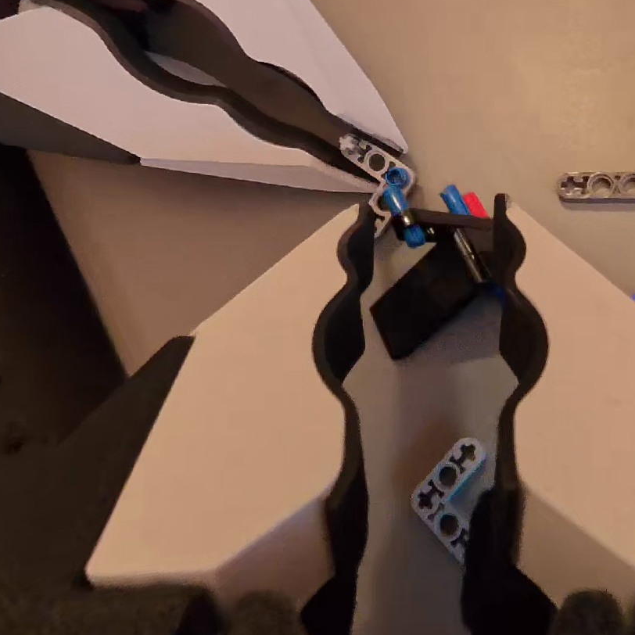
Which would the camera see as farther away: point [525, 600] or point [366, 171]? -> point [366, 171]
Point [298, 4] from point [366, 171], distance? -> 4.6cm
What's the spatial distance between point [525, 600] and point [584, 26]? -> 15.4cm
